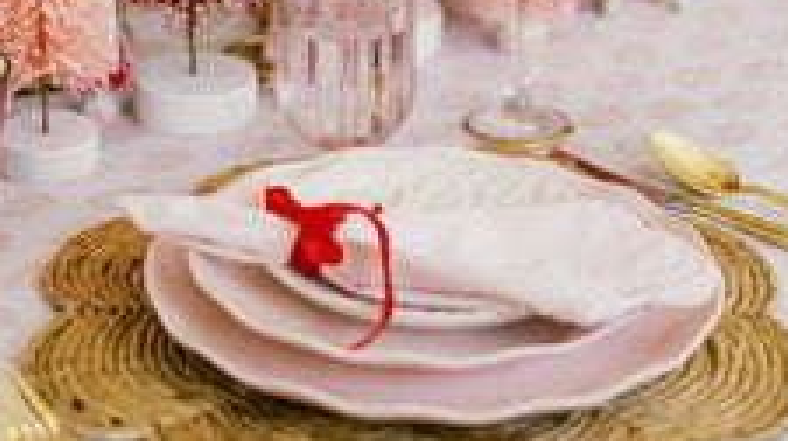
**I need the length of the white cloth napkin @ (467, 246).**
0.29 meters

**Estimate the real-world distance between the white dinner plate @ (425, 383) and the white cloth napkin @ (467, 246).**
0.08 meters

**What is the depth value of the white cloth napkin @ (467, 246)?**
1.61 meters

